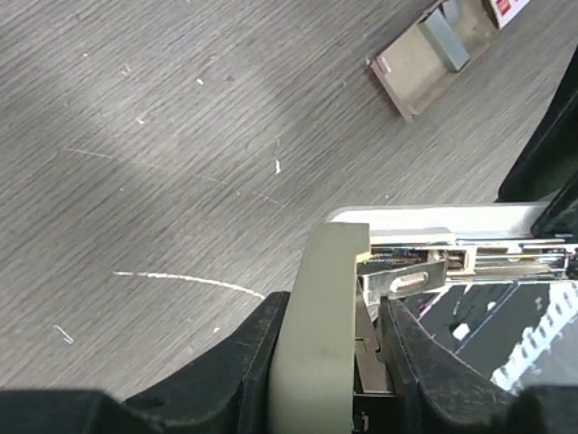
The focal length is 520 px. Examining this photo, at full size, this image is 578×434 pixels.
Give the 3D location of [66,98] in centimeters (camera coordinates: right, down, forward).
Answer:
(-9.7, -5.2, 24.2)

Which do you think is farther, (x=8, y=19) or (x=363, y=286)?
(x=8, y=19)

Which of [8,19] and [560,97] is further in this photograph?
[8,19]

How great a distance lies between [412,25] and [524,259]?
0.542 feet

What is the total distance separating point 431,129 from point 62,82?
0.201 metres

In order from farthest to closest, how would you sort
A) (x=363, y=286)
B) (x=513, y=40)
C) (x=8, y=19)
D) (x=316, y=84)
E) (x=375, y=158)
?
1. (x=513, y=40)
2. (x=375, y=158)
3. (x=316, y=84)
4. (x=8, y=19)
5. (x=363, y=286)

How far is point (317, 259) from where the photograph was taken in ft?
0.465

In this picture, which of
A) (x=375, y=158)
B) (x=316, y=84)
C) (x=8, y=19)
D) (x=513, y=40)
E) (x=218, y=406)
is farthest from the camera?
(x=513, y=40)

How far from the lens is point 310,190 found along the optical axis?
11.50 inches

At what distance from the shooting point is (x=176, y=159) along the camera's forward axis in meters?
0.263

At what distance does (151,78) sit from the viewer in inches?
9.99

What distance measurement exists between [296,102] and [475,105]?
0.123 meters

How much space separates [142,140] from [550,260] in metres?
0.189

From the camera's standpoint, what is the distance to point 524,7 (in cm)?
32.9

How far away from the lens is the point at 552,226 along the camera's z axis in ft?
0.612

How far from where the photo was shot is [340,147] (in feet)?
0.968

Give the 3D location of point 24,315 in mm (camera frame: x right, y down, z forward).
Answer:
(-121, 45, 248)

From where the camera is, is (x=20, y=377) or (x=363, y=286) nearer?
(x=363, y=286)

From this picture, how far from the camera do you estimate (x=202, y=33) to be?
10.21 inches

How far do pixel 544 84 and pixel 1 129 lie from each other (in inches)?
12.61

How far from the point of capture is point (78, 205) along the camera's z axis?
25.0 centimetres

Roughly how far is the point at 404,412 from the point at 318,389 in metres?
0.022

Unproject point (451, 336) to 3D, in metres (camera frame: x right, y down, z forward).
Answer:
(0.111, 0.082, 0.345)
